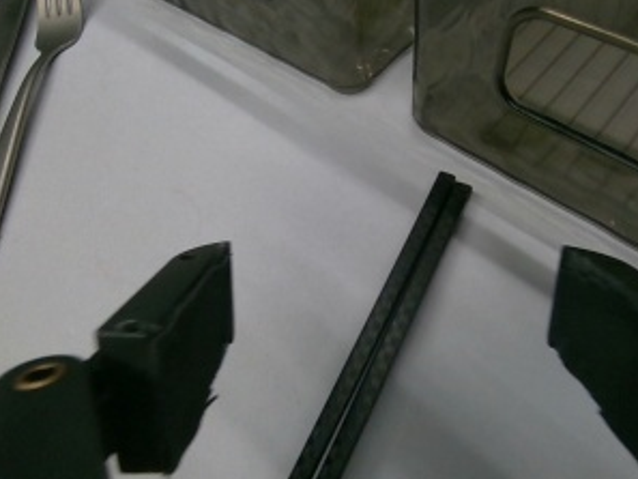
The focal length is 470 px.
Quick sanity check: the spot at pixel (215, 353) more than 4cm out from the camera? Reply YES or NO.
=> YES
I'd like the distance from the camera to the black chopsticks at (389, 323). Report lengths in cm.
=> Around 13.6cm
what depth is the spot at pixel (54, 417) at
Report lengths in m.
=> Around 0.056m
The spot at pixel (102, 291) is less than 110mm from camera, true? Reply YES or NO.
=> NO
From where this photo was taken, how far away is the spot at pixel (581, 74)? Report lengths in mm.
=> Around 172mm
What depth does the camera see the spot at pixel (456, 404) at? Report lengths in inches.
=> Around 4.9in
